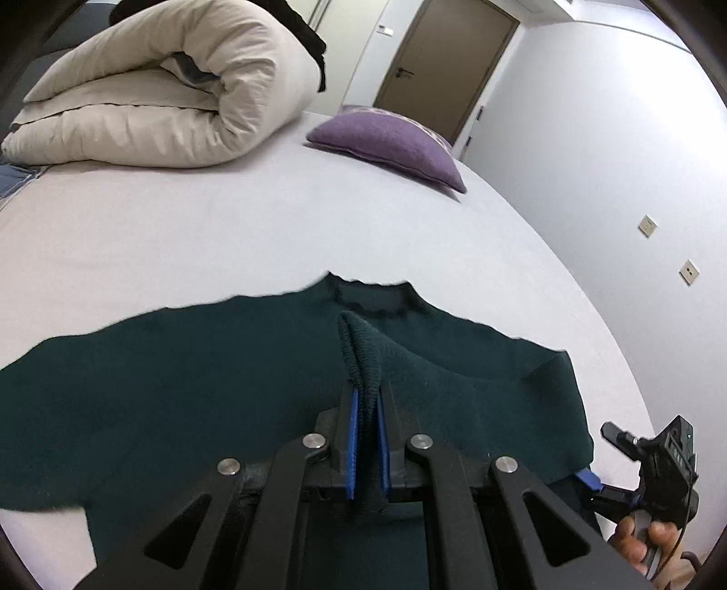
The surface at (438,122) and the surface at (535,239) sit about 2.13 m from each other.
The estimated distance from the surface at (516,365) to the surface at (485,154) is 2.40 m.
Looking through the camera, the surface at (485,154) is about 2.00 m away.
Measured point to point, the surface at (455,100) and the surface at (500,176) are 0.94 m apart.
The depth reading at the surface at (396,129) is 0.62 m.
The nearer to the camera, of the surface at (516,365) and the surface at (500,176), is the surface at (516,365).
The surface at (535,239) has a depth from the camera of 0.71 m.
